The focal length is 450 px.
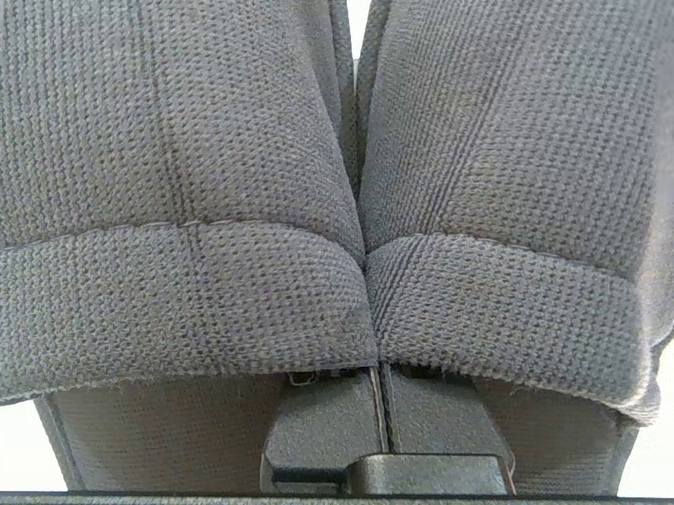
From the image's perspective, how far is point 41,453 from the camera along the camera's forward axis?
669mm

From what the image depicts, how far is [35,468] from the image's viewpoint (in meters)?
0.656

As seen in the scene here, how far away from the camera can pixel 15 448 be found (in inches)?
26.40

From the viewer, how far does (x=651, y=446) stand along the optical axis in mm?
786

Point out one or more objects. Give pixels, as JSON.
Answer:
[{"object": "slippers", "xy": [164, 210]}]
